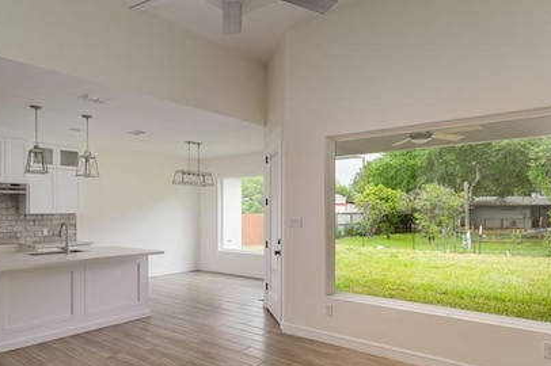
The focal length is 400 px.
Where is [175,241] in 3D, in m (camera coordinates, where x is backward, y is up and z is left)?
(-8.84, -1.35, 2.30)

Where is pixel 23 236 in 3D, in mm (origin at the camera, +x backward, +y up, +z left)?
(-6053, -884, 4166)

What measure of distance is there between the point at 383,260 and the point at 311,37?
8.30 ft

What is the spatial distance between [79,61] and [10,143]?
3.27 m

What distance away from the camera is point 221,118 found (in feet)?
16.6

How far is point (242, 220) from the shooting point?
362 inches

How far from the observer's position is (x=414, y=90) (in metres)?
3.95

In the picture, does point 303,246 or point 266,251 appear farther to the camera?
point 266,251

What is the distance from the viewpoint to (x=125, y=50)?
3.76m

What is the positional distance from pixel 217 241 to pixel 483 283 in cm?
605

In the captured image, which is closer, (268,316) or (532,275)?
(532,275)

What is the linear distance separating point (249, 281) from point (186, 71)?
4804 mm

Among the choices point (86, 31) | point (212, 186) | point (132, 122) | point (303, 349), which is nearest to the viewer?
point (86, 31)

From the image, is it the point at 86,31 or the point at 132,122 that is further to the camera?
the point at 132,122

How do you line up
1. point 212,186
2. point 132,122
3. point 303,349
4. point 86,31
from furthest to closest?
point 212,186 → point 132,122 → point 303,349 → point 86,31

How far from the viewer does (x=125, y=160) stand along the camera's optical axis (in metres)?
7.90

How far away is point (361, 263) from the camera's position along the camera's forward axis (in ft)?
14.6

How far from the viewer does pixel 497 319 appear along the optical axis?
361 cm

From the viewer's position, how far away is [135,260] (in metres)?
5.06

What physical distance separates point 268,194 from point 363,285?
1965 mm

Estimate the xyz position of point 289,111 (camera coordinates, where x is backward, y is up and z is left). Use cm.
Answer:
(-467, 80, -13)

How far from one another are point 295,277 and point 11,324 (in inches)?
121

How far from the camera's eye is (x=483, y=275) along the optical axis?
3872 mm
